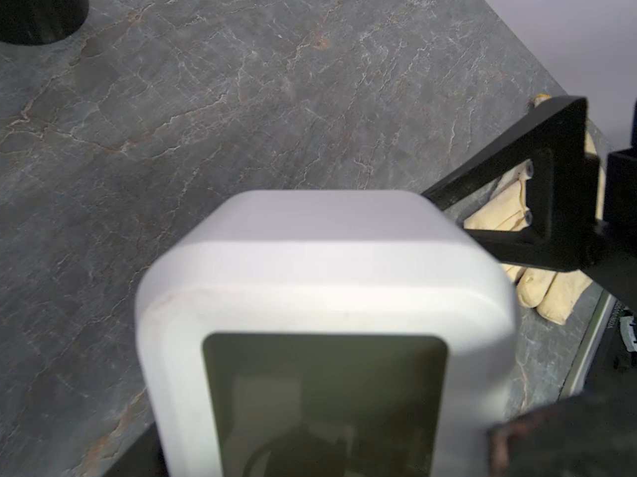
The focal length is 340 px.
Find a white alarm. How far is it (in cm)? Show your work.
Pixel: (329, 317)
Opposite edges: (141, 365), (513, 365)
Apparent size = 513 − 141 = 372 px
True size ≈ 7.0 cm
Depth = focal length × true size ÷ apparent size = 340 × 7.0 ÷ 372 = 6.4 cm
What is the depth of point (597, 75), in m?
0.489
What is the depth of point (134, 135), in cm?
26.1
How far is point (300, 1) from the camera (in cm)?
36.8
